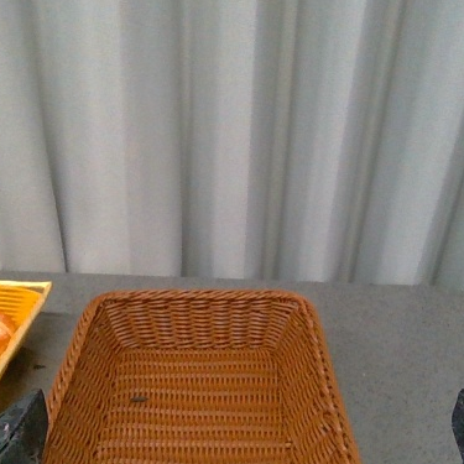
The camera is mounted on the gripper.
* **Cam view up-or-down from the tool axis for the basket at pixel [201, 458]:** down
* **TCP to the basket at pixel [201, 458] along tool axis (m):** 0.215
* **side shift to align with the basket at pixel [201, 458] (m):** left 0.008
